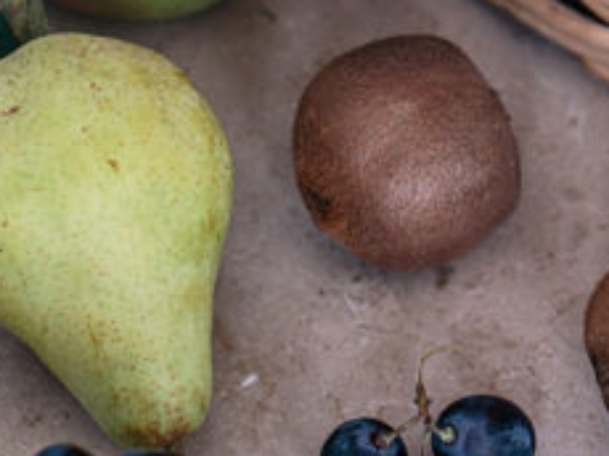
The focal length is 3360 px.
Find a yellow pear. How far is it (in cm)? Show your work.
Location: (96, 224)
Opposite edges: (38, 43), (160, 441)
Span in the image = sqrt((160 - 38)^2 + (441 - 43)^2) = 416 px
Real span: about 8.1 cm
Distance = focal length * real span / span in the image = 3360 * 8.1 / 416 = 65.4 cm
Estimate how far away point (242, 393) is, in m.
0.678
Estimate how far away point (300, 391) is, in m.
0.678
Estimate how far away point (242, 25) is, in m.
0.746
